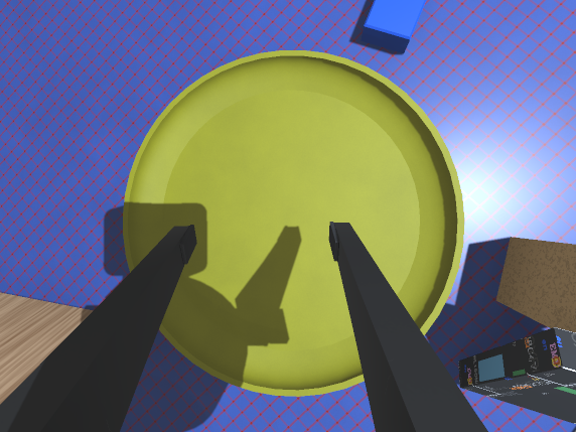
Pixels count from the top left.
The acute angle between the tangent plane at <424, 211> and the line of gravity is 68°.
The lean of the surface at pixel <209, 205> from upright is 90°.
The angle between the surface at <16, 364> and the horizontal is 69°.
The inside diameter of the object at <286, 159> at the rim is 0.206 m.
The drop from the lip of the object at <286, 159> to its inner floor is 0.016 m.
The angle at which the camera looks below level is 82°.
